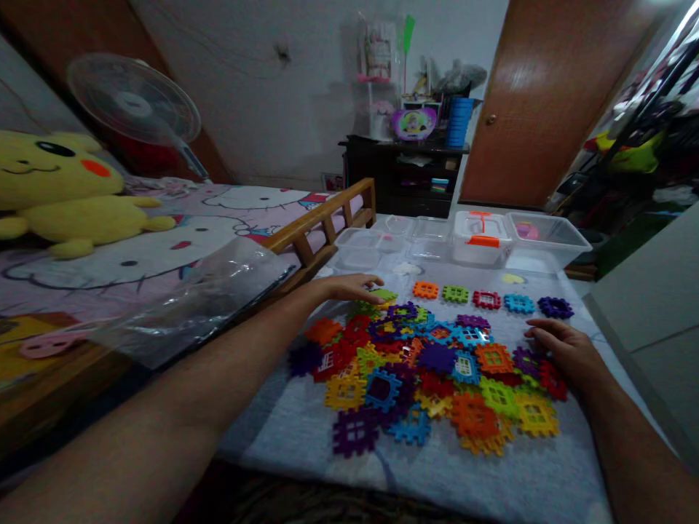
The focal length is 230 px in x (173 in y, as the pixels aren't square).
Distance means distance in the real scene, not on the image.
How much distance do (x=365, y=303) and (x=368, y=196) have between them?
0.84 meters

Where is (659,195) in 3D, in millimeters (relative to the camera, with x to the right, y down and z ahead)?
(1387, -404, 698)

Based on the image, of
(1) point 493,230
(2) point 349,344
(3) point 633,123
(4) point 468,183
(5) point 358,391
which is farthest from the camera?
(4) point 468,183

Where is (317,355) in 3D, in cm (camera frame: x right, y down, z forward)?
(-4.4, 19.4, 38.2)

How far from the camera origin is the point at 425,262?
56.7cm

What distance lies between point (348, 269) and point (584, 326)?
53.1cm

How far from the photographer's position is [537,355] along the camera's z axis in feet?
1.00

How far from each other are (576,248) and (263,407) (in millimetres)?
673

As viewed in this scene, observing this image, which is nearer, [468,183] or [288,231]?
[288,231]

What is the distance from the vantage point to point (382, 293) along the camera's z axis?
1.538 ft

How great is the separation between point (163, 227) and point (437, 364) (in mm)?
1102

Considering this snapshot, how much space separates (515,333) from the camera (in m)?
0.36

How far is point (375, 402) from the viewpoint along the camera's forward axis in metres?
0.30

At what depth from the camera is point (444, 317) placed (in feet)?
1.34

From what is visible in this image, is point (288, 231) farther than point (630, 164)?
No

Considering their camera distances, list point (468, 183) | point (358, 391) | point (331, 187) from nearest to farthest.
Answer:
point (358, 391), point (468, 183), point (331, 187)

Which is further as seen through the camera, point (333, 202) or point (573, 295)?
point (333, 202)

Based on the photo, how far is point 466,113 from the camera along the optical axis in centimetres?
129.0

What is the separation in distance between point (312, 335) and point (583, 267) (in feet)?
5.78

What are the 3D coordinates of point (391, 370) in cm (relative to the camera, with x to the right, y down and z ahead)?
(5.9, 20.0, 31.4)

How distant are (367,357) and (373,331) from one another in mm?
58

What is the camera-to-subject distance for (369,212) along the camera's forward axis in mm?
1102

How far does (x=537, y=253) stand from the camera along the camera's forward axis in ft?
1.74
